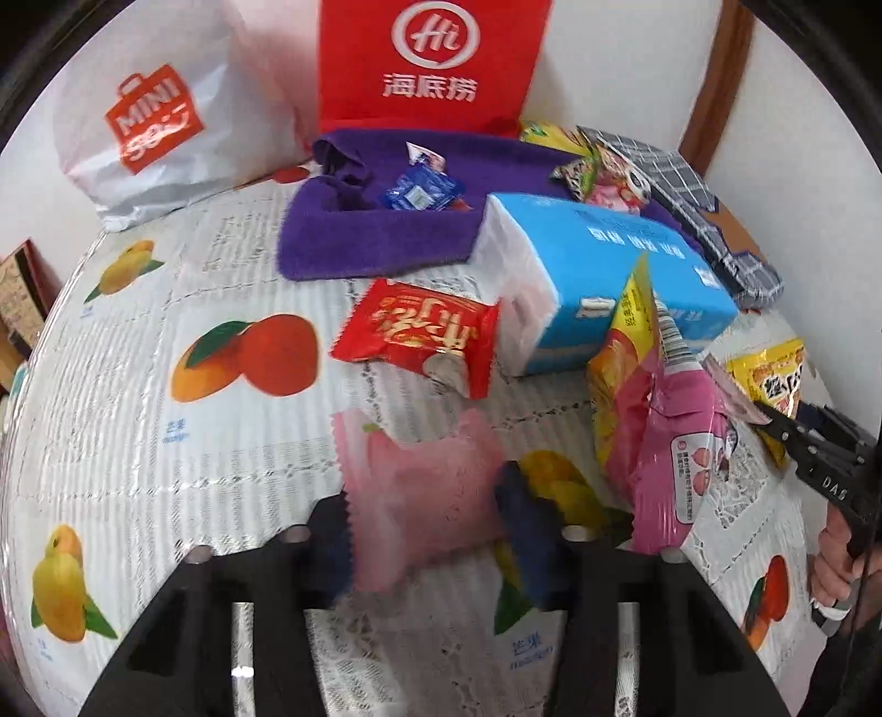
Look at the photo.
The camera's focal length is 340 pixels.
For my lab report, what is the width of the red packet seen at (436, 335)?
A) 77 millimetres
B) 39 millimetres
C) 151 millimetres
B)

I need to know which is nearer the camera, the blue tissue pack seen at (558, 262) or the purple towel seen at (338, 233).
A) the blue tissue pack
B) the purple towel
A)

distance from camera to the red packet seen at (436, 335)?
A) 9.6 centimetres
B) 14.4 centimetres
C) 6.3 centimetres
B)

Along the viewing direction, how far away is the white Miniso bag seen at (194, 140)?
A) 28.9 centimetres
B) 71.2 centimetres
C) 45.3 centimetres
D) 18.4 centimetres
D)

